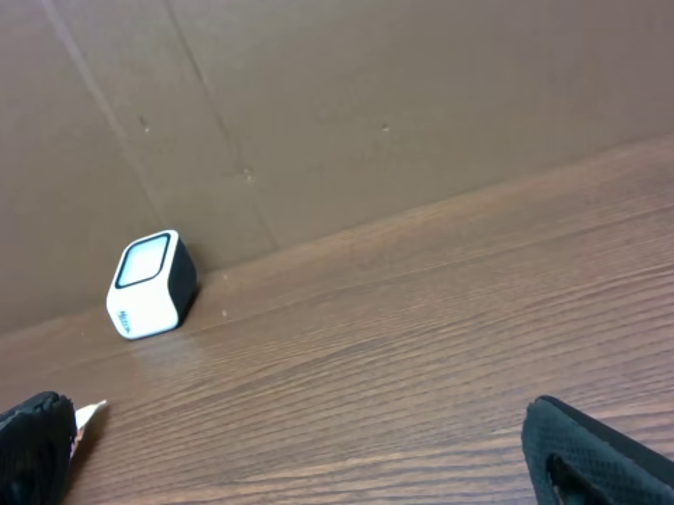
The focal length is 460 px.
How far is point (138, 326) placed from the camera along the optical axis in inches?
21.72

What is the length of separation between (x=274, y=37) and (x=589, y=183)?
396 mm

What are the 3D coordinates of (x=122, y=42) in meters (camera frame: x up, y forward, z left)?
(0.256, 0.535, 0.262)

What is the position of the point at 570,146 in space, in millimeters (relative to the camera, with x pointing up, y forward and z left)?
(131, 579, -288)

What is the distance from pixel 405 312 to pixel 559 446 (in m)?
0.350

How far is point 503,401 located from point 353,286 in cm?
22.2

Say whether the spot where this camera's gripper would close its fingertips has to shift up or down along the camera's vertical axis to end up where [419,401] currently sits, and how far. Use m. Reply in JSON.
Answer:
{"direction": "down", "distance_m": 0.073}

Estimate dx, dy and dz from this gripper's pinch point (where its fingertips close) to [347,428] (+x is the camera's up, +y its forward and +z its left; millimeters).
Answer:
(-94, 238, -14)

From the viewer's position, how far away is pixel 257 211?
0.640 metres

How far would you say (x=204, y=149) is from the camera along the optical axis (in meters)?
0.600

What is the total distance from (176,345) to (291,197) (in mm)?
248

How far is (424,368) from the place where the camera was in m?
0.360

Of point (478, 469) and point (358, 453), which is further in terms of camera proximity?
point (358, 453)

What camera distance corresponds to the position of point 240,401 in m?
0.397

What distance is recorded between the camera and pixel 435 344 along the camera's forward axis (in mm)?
380

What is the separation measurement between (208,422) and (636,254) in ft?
1.276

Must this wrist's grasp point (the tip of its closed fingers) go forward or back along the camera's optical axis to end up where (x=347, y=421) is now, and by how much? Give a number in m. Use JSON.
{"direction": "forward", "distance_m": 0.243}

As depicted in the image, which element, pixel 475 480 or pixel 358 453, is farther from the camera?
pixel 358 453

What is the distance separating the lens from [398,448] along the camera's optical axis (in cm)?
30.5

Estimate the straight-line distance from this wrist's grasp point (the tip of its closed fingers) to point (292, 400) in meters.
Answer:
0.296

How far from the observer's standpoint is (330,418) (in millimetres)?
345

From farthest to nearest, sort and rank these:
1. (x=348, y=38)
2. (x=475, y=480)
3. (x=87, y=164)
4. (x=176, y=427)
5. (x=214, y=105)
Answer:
(x=87, y=164) > (x=214, y=105) > (x=348, y=38) > (x=176, y=427) > (x=475, y=480)

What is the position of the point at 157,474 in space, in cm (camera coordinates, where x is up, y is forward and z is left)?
(-17.6, 35.1, 14.2)

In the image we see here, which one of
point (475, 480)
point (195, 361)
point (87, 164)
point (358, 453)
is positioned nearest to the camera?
point (475, 480)

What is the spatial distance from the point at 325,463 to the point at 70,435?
0.248 m

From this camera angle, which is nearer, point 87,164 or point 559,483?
point 559,483

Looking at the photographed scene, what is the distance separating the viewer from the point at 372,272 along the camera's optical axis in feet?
1.692
